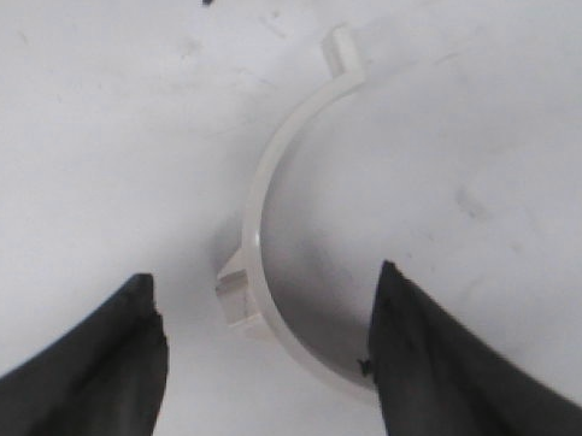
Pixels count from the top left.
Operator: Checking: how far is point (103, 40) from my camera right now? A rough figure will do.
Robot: 8 inches
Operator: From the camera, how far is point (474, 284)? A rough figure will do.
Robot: 9 inches
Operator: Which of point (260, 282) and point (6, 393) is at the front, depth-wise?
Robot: Point (6, 393)
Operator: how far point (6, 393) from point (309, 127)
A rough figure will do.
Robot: 6 inches
